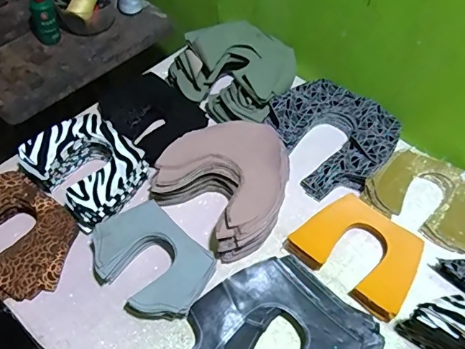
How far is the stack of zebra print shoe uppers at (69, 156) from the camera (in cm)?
63.8
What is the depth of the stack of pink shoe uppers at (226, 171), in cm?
62.4
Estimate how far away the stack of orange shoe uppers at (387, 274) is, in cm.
58.6
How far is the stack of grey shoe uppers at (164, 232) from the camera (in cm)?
57.0
